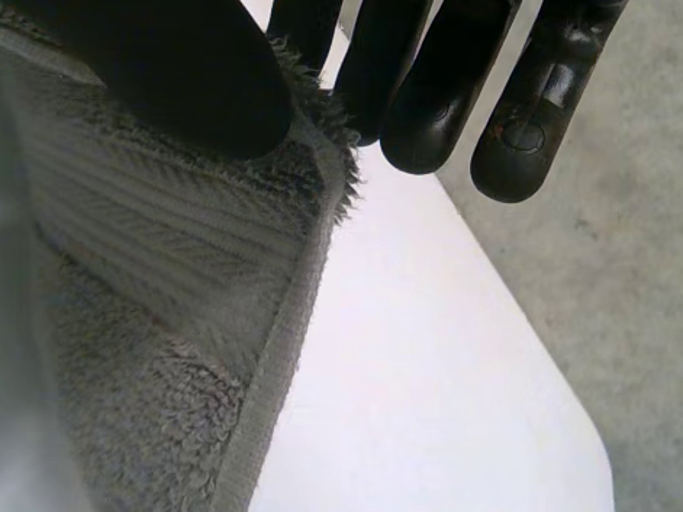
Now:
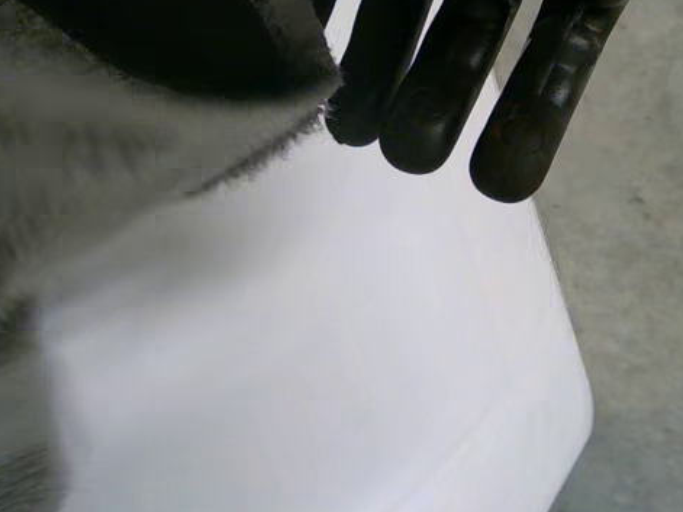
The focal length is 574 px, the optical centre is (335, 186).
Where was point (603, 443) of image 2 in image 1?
[622, 475]
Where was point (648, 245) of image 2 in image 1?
[605, 263]
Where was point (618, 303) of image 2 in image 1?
[594, 328]
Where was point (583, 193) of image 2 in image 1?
[530, 230]
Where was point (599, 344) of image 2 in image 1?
[588, 374]
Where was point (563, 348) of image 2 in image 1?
[559, 390]
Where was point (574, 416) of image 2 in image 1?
[594, 457]
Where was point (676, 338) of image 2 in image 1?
[657, 345]
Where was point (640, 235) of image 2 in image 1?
[594, 255]
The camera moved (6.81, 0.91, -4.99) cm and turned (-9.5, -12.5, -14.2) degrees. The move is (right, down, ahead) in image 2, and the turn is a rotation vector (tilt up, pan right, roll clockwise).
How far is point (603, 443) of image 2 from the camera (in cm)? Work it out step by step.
Match in image 1: (622, 475)
Lens distortion: small
With the camera's turn undone = (622, 475) rotated by (9.5, 12.5, 14.2) degrees = (689, 470)
Parallax in x = 689 − 603 = 86 px
Pixels from centre = 689 − 335 = 354 px
Depth = (focal length × move right − pixels from centre × move ahead) ÷ parallax = (574 × 6.81 − 354 × (-4.99)) ÷ 86 = (3908.94 − (-1766.46)) ÷ 86 = 5675.4 ÷ 86 = 66.0 cm
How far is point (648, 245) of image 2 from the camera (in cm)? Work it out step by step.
Match in image 1: (605, 263)
Lens distortion: small
With the camera's turn undone = (605, 263) rotated by (9.5, 12.5, 14.2) degrees = (750, 260)
Parallax in x = 750 − 648 = 102 px
Pixels from centre = 750 − 335 = 415 px
Depth = (focal length × move right − pixels from centre × move ahead) ÷ parallax = (574 × 6.81 − 415 × (-4.99)) ÷ 102 = (3908.94 − (-2070.85)) ÷ 102 = 5979.79 ÷ 102 = 58.6 cm
